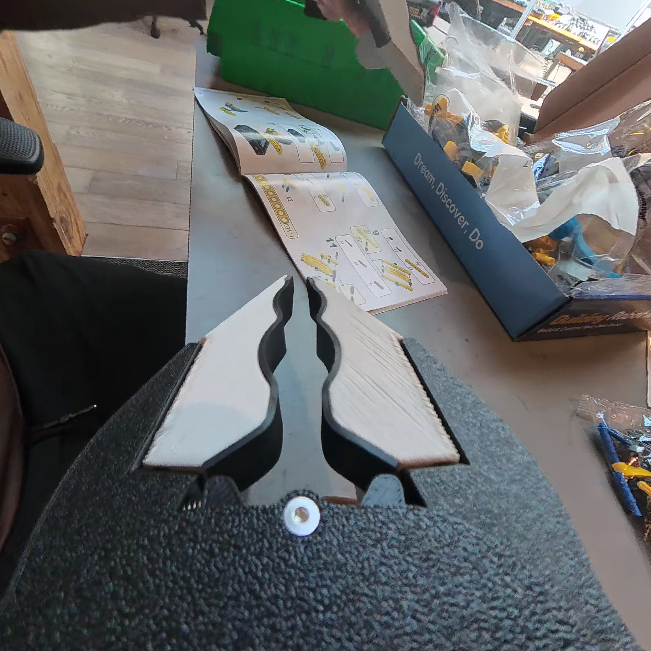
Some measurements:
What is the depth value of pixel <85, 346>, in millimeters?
269
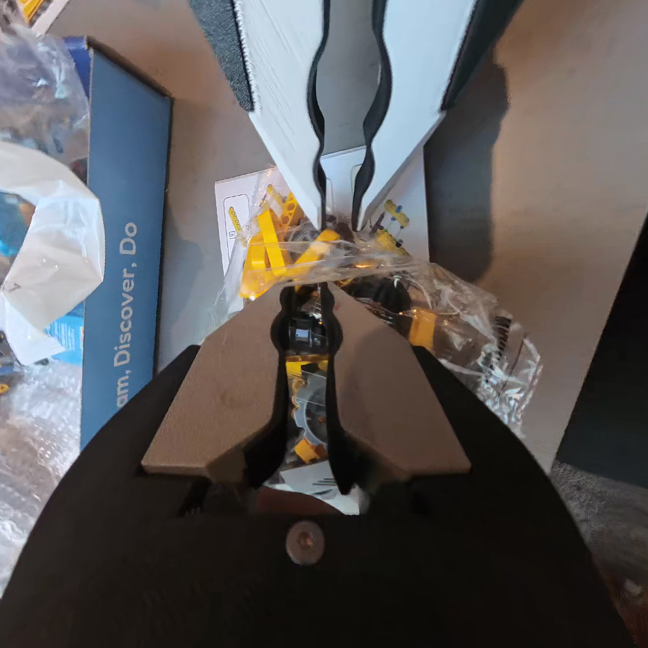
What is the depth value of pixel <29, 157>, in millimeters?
114
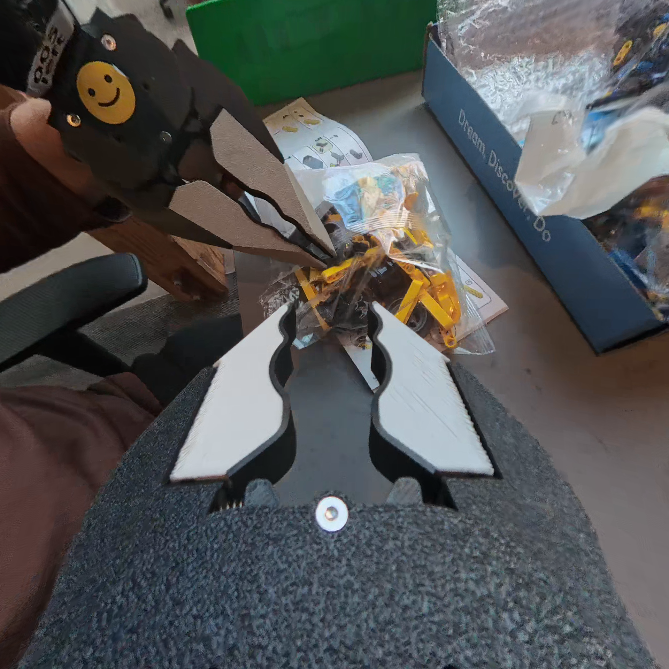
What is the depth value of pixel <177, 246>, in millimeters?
872
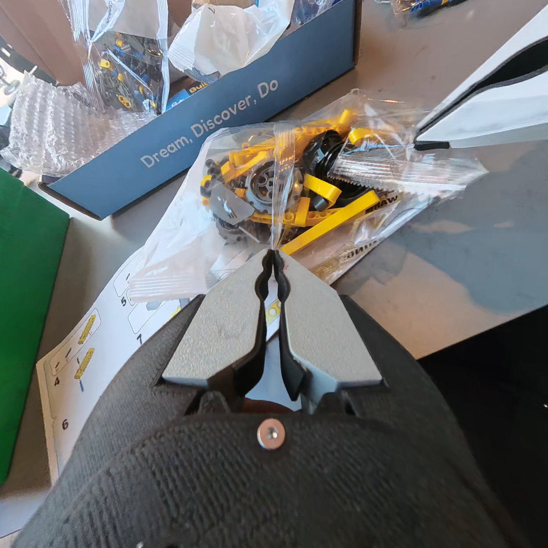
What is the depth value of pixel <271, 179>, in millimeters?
143
